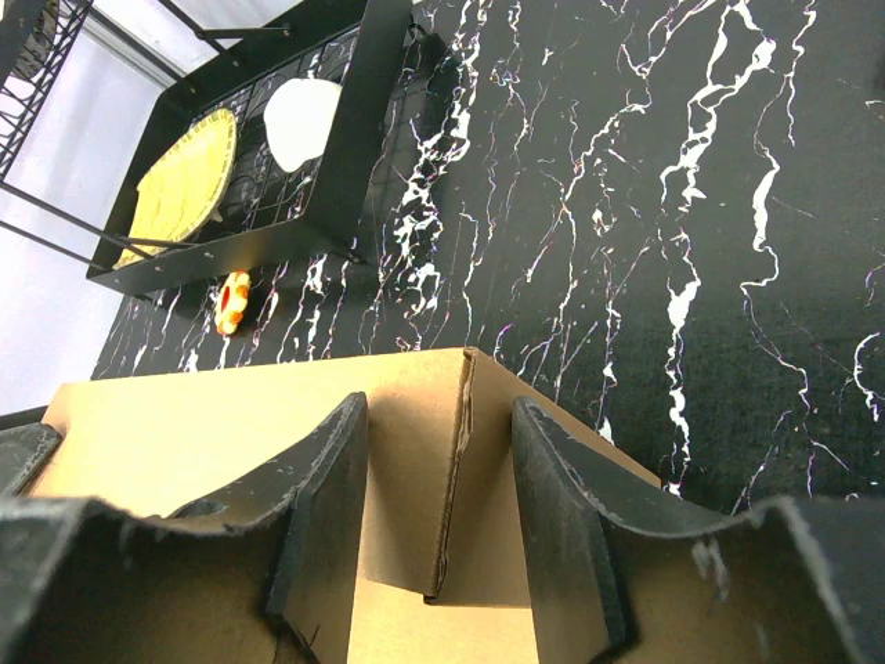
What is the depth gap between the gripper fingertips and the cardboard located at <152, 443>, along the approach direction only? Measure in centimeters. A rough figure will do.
2 cm
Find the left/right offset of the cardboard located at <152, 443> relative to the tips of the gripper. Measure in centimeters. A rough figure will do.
11 cm to the left
